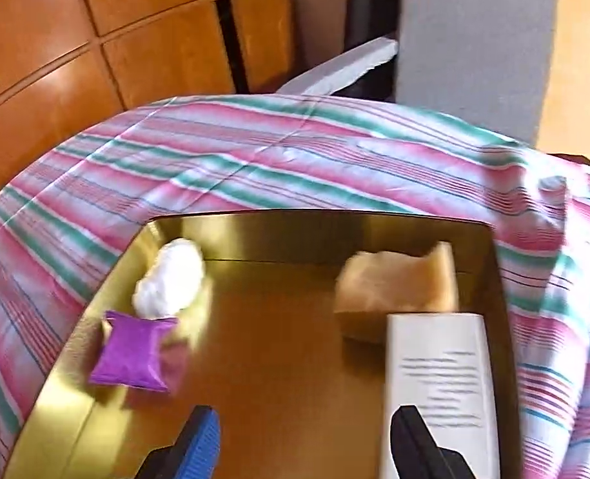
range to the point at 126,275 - 0.298 meters
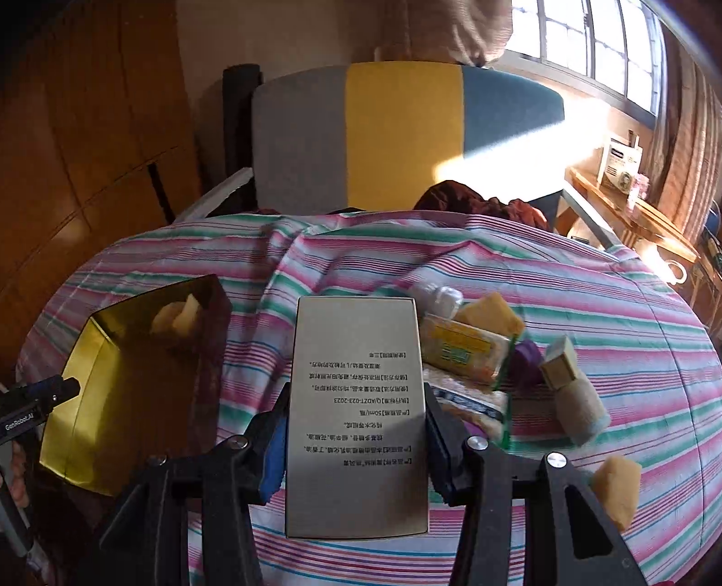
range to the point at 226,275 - 0.411 meters
